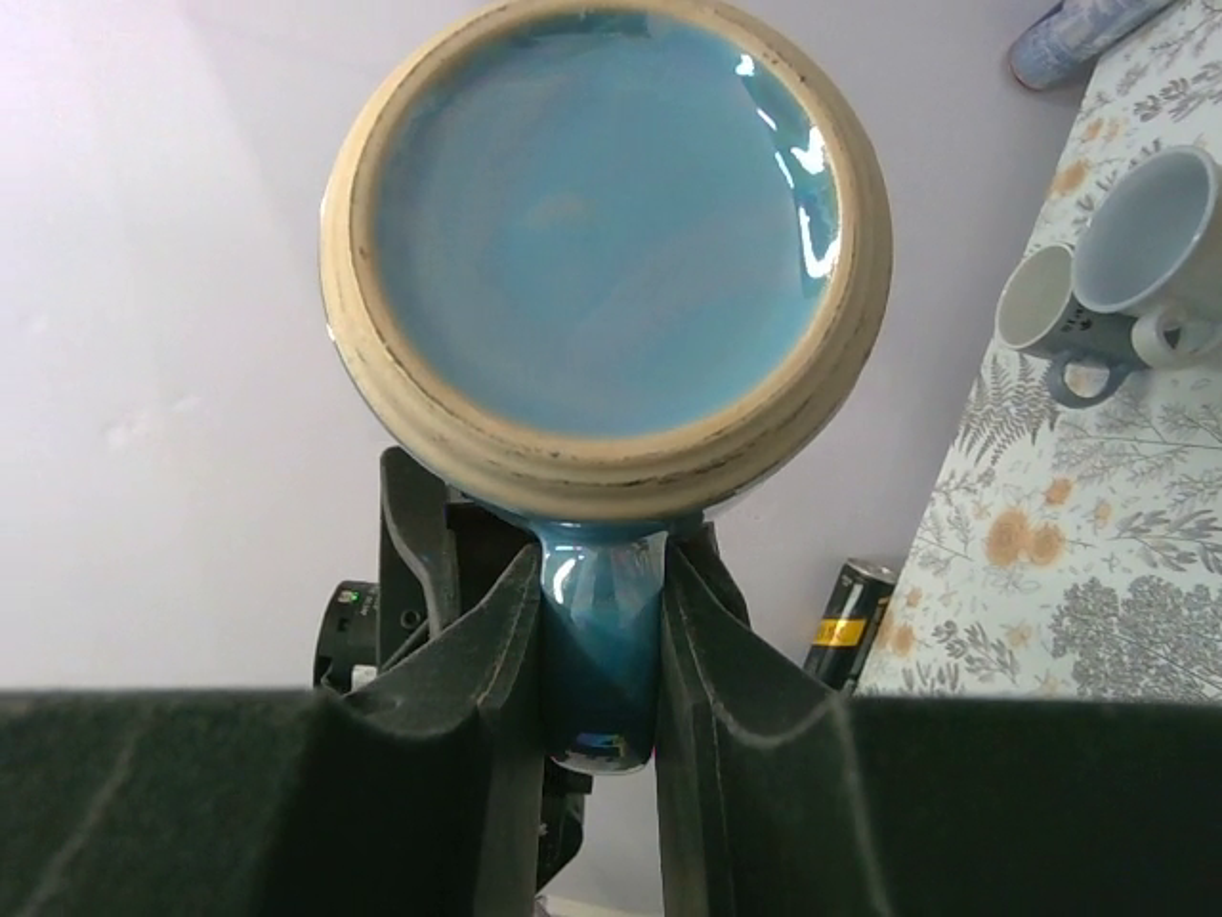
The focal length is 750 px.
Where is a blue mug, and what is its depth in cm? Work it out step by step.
Location: (604, 262)
Edges: (324, 207), (785, 462)
Apparent size = sqrt((785 - 324)^2 + (462 - 207)^2) = 527 px
Real size: about 7.3 cm
Distance from the camera = focal length * real size / apparent size = 750 * 7.3 / 527 = 10.4 cm
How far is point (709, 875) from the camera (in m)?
0.070
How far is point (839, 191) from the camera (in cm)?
10.5
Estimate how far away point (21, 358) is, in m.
0.658
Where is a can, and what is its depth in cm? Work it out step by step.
Location: (863, 591)
Edges: (825, 613), (873, 632)
Apparent size = sqrt((873 - 825)^2 + (632 - 613)^2) = 52 px
Real size: about 4.7 cm
Distance from the camera = focal length * real size / apparent size = 750 * 4.7 / 52 = 67.8 cm
